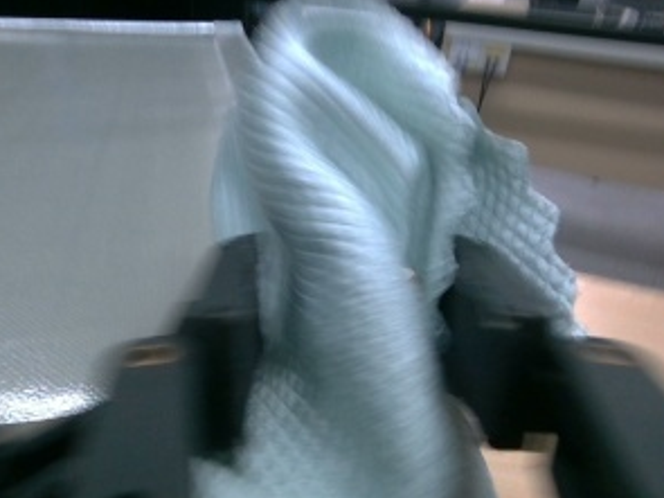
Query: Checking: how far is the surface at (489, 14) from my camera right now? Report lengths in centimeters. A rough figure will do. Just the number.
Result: 120
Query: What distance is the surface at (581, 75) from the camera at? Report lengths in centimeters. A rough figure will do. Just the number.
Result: 140
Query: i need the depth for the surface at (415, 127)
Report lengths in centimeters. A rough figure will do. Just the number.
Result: 10
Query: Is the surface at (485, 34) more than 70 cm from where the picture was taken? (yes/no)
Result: yes
